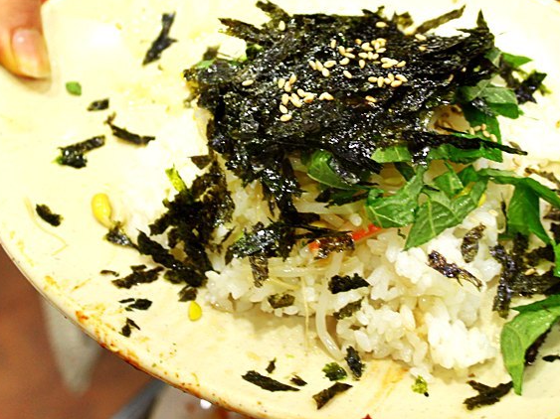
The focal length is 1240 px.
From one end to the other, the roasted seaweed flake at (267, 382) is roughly 1.7 cm.
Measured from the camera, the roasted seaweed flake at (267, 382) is 35.7 cm away.
